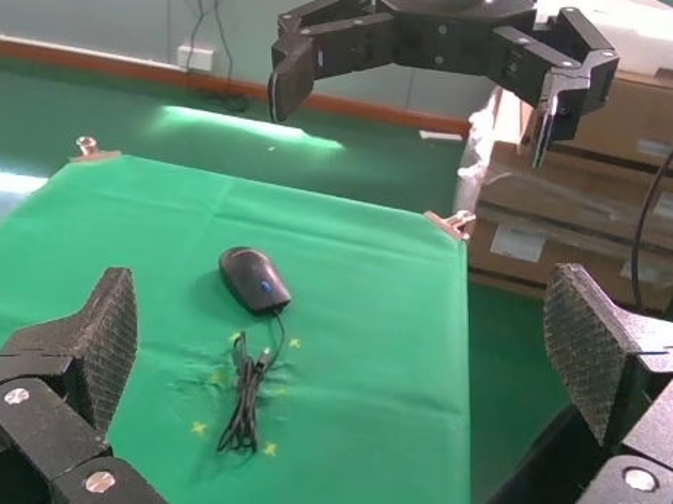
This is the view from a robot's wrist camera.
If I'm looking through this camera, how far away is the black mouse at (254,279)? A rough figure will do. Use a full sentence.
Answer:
The z-distance from the camera to the black mouse at (254,279) is 73 cm.
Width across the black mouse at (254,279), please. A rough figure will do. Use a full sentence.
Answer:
The real-world width of the black mouse at (254,279) is close to 6 cm.
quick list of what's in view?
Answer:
A black wired mouse, a green cloth with metal clips, cardboard boxes, a wall socket with a cable, and black gripper fingers.
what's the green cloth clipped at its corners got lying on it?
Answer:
a computer mouse and its cable
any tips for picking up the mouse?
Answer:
Grip it gently by the sides of its body, and watch that the bundled cable doesn't snag as you lift.
